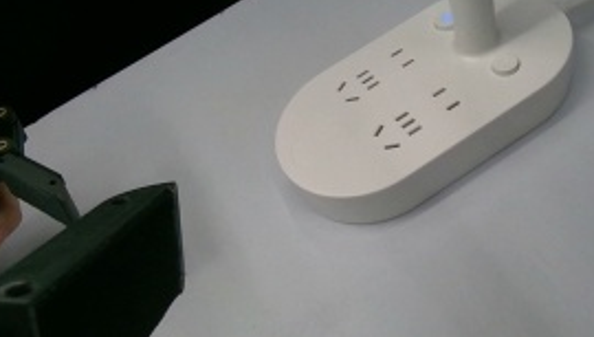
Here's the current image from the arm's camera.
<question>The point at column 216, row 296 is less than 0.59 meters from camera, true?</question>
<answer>Yes</answer>
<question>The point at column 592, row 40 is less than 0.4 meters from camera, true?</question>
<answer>Yes</answer>
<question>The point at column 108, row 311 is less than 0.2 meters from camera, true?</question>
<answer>Yes</answer>
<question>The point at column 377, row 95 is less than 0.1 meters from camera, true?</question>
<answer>No</answer>
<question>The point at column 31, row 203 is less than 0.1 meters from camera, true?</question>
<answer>No</answer>
